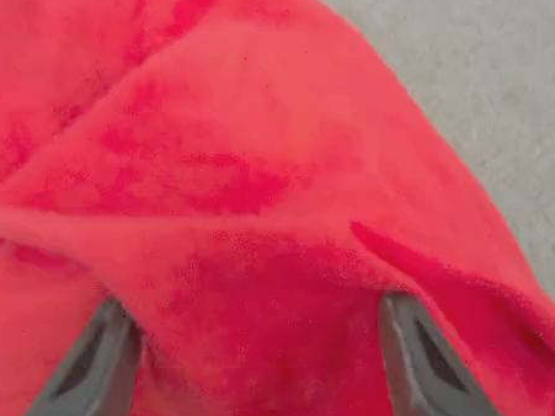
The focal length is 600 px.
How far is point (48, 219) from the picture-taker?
0.128 metres

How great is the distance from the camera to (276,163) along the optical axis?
135mm

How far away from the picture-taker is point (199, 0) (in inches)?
6.78

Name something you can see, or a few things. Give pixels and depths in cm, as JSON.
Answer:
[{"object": "red garment", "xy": [191, 106], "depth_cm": 14.4}]

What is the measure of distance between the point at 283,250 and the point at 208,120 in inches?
1.86

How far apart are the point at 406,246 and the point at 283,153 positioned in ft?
0.119

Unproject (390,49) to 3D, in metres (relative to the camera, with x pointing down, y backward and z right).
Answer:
(-0.063, -0.249, 0.045)

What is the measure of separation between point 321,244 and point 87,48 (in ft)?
0.300

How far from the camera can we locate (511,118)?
0.253 meters

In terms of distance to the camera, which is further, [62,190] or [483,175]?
[483,175]

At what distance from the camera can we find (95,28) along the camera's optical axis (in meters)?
0.164

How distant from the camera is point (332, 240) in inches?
4.26

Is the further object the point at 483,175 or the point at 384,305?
the point at 483,175

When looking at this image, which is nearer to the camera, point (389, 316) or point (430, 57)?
point (389, 316)

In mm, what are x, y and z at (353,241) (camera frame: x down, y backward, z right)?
(6, -110, 14)

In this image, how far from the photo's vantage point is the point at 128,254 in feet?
0.366

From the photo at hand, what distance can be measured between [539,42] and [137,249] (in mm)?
242

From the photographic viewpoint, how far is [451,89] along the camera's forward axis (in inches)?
9.80
